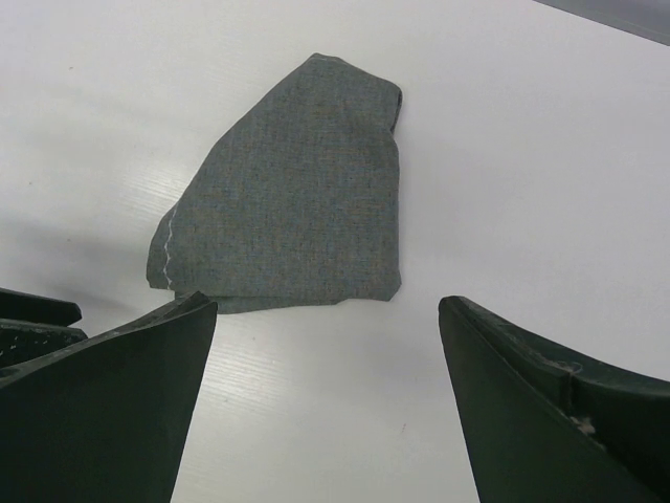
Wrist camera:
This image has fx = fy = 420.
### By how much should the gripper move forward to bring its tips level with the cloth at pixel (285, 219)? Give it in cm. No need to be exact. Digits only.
20

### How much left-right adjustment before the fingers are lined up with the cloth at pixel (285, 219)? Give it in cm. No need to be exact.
5 left

